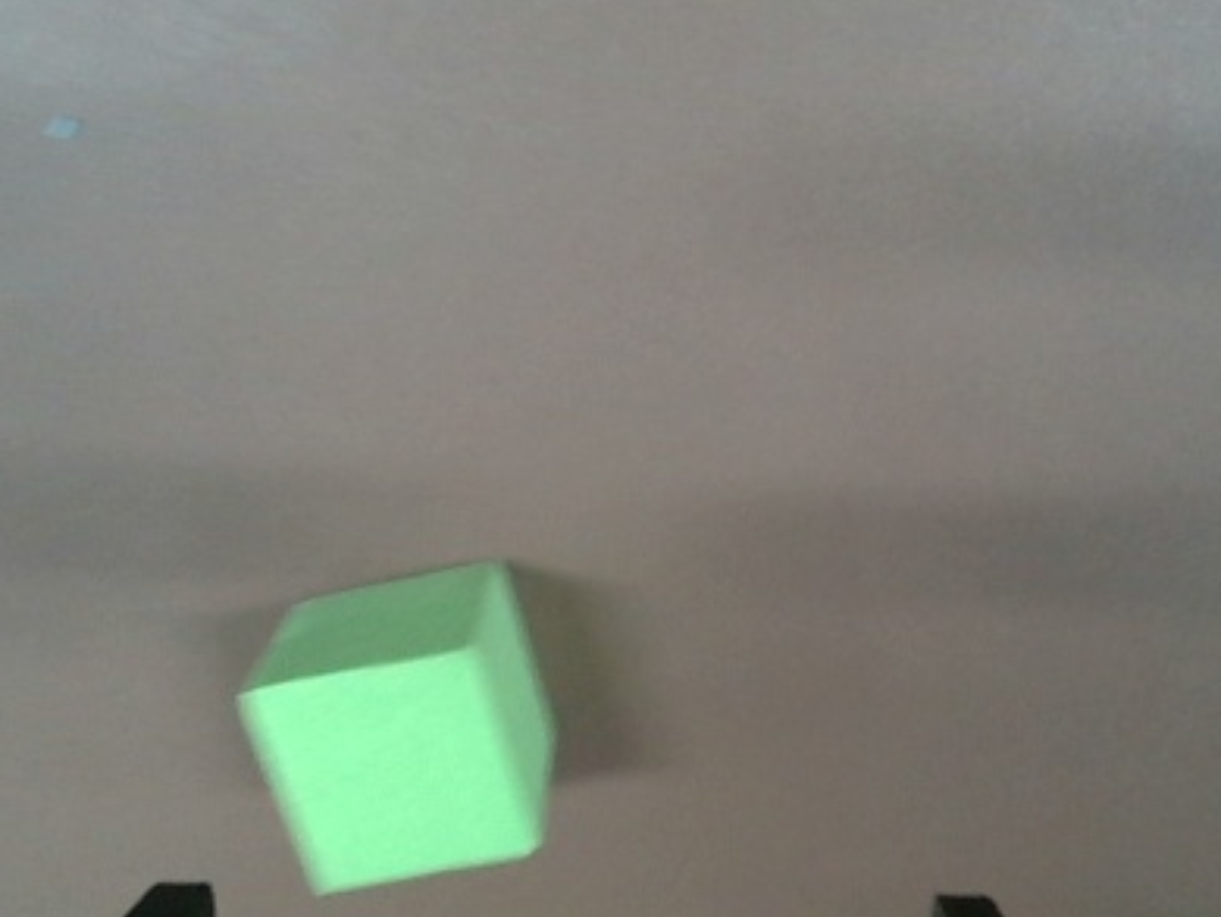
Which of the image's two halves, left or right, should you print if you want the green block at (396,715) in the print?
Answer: left
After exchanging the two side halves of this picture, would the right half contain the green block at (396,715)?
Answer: yes
